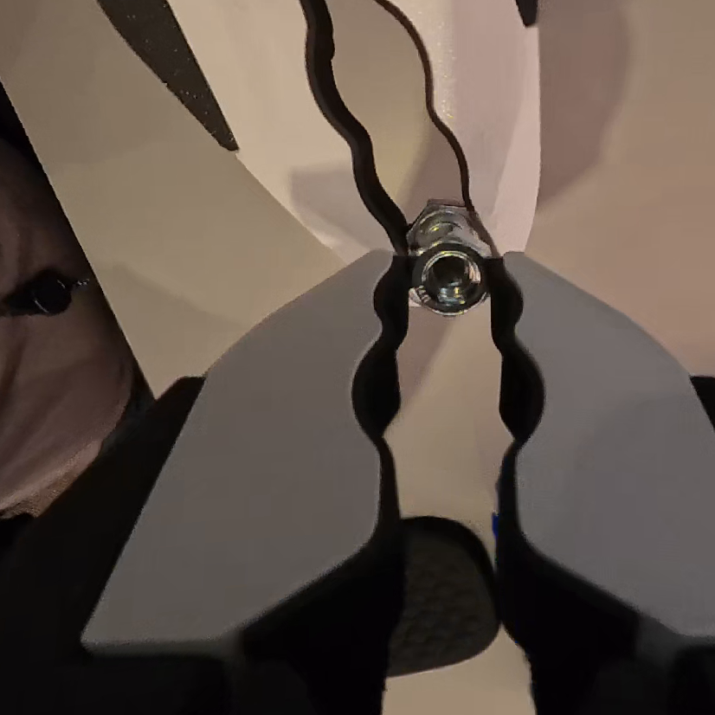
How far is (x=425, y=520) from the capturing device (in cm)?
52.3

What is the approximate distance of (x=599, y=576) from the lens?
0.068 metres

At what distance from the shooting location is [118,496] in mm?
85

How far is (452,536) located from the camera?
1.686 feet

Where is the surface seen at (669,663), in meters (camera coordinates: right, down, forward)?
(0.029, 0.027, 0.062)

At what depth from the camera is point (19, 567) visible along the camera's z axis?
7.8 centimetres

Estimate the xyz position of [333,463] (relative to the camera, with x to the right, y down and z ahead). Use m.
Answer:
(-0.002, 0.012, 0.085)

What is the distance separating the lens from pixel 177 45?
0.487ft

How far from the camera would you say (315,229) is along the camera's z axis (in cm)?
16.4

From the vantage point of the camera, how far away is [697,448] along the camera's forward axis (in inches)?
3.16

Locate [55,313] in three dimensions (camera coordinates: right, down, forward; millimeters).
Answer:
(-209, -35, 535)

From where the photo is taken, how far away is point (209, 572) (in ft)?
0.245
